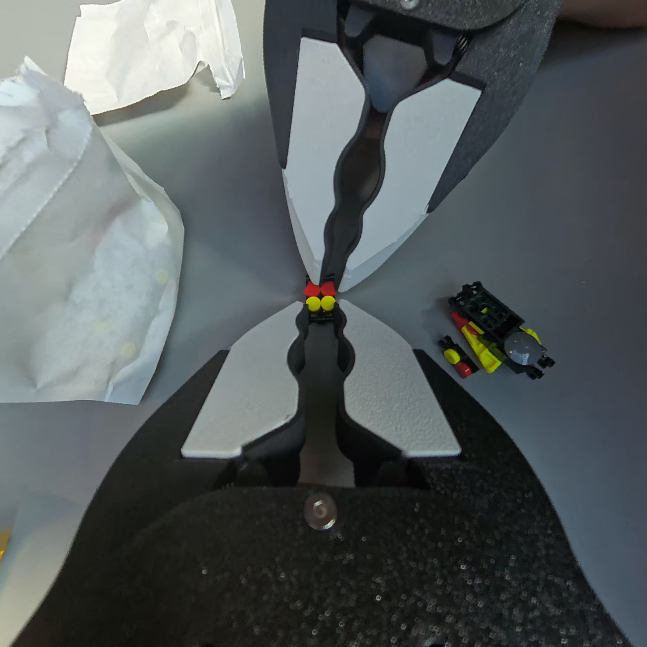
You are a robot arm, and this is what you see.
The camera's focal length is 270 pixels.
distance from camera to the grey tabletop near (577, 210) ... 6 inches
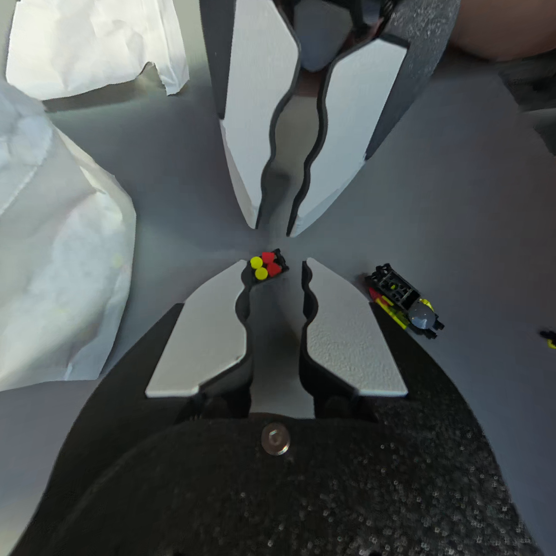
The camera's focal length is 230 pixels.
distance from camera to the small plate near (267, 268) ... 6 inches
